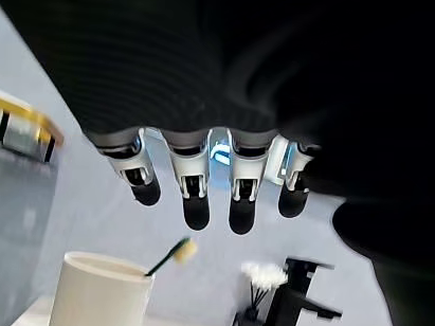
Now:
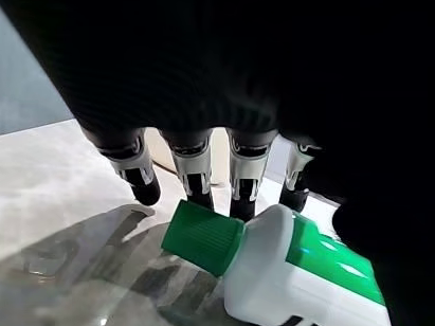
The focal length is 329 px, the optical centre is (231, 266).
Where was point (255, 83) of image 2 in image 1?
on the gripper
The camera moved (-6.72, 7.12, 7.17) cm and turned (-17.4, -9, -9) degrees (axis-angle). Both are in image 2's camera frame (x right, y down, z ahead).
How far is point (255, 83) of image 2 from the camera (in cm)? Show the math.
Same point in image 1: it moves with the camera, so can't triangulate
Depth ≈ 5.5 cm
